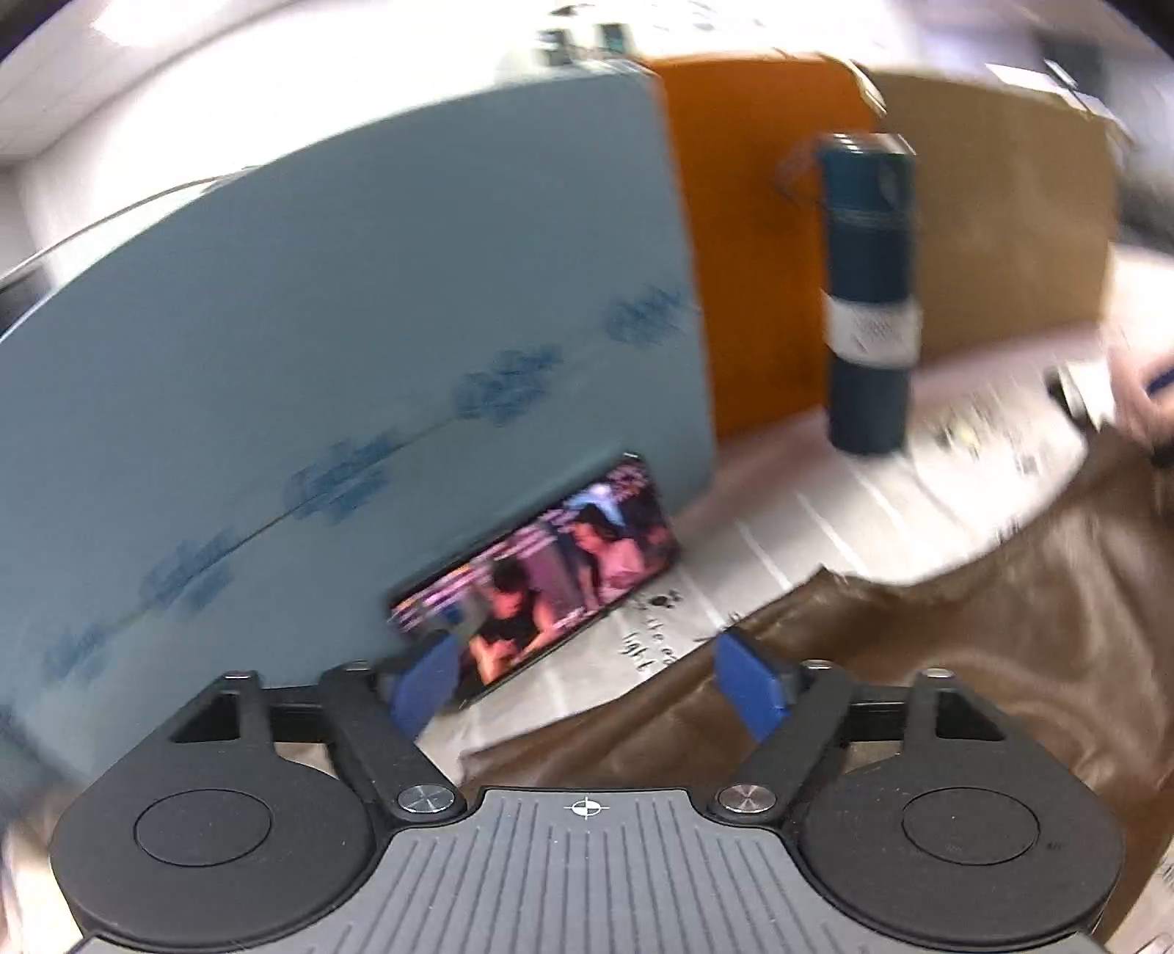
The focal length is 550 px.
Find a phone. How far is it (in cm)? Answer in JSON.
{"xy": [569, 564], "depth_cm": 30.0}
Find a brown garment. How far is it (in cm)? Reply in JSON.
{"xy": [1057, 624], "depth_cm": 18.7}
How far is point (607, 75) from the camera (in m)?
0.207
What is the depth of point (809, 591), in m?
0.229
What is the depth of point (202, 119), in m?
2.070
